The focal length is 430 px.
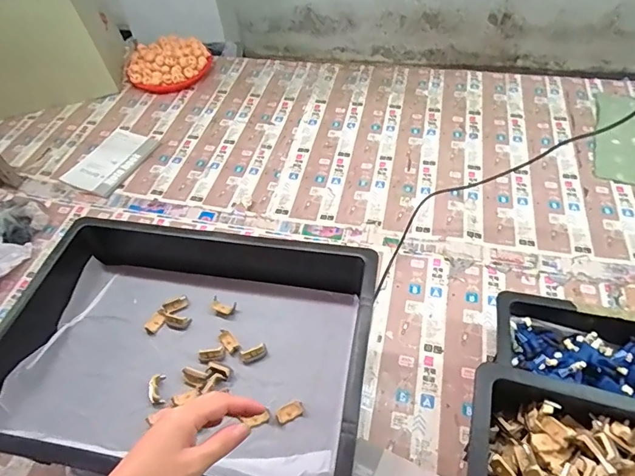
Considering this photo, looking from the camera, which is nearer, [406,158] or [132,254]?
[132,254]

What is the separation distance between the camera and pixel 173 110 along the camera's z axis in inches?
47.00

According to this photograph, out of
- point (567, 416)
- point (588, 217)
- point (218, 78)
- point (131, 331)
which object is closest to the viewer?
point (567, 416)

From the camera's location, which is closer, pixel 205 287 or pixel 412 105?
pixel 205 287

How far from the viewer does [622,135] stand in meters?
1.002

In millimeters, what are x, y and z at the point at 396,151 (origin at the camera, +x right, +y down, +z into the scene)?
(186, -203, 1004)

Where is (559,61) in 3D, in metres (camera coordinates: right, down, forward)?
(1.307, -0.953, 2.316)

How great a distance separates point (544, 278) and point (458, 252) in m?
0.154

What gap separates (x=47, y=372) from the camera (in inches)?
23.01

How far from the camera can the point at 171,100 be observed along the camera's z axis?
121.3 centimetres

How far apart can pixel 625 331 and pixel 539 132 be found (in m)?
0.546

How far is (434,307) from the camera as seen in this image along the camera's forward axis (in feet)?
2.455

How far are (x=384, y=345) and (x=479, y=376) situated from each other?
0.244 m

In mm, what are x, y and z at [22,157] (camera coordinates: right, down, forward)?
(-762, -207, 1105)

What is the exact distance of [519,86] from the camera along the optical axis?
1133 millimetres

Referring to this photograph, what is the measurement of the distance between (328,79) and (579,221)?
0.735 metres

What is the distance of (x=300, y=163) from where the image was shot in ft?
3.319

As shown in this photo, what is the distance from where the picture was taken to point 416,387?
26.03 inches

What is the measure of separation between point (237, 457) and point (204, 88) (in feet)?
3.400

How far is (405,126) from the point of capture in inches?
41.90

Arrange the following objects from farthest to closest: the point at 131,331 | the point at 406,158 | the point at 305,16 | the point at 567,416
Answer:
the point at 305,16, the point at 406,158, the point at 131,331, the point at 567,416

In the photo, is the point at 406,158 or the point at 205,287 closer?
the point at 205,287

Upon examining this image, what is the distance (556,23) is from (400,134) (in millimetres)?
1719
